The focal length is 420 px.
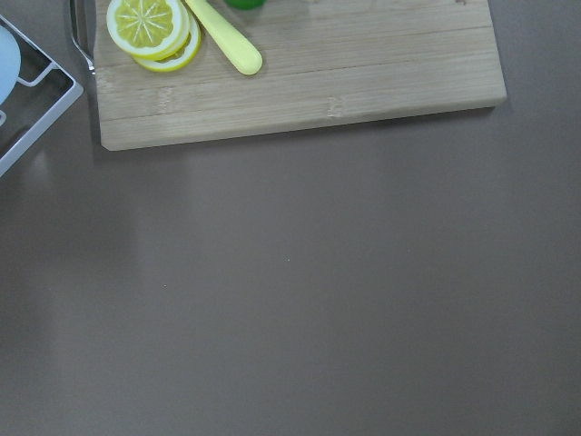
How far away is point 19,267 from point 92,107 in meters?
0.14

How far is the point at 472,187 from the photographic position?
35.2 centimetres

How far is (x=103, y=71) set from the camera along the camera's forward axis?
1.118 feet

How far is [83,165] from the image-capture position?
0.34 metres

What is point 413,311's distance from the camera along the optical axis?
13.32 inches

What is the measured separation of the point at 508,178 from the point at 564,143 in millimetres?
59

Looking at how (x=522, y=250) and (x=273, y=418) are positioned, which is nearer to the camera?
(x=273, y=418)

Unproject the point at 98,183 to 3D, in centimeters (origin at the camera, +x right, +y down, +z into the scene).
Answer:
(-15.6, -3.0, 34.3)

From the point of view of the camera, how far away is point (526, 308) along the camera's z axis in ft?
1.12

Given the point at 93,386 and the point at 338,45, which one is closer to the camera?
the point at 93,386

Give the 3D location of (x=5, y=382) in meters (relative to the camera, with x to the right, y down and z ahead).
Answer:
(-0.219, 0.125, 0.322)

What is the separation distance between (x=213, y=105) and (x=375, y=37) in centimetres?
14.6

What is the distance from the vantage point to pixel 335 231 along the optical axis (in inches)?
13.55

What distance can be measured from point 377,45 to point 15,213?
32.5 centimetres

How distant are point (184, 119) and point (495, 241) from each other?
10.68 inches

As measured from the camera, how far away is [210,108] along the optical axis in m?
0.34

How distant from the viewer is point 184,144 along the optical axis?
350 millimetres

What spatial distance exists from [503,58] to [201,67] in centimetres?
26.0

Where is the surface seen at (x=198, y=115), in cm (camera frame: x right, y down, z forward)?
(-7.4, -8.4, 33.8)

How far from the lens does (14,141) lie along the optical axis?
342 millimetres
